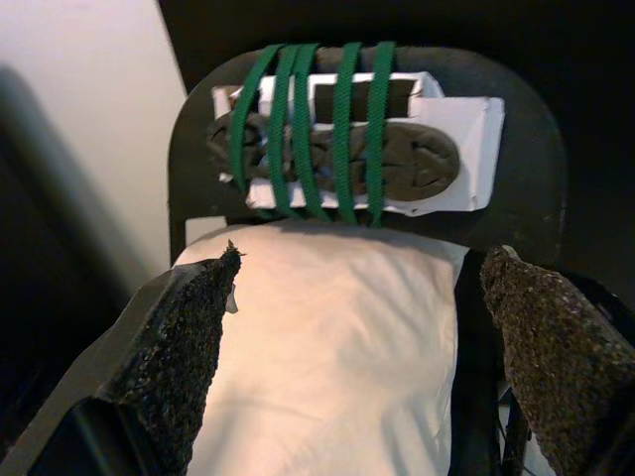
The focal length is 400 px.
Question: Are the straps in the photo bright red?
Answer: No, the straps are green.

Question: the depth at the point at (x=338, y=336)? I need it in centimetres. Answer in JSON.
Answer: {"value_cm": 34.3}

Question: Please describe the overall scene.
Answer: A dark, rounded panel holds a brown, elongated object and white box-like material beneath several green straps. Below it is a large, pale, smooth surface, and two rough, dark gripper fingers reach in from the lower left and lower right. The surroundings are mostly dark, with a lighter area at the upper left.

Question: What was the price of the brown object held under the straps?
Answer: The photo cannot show its price.

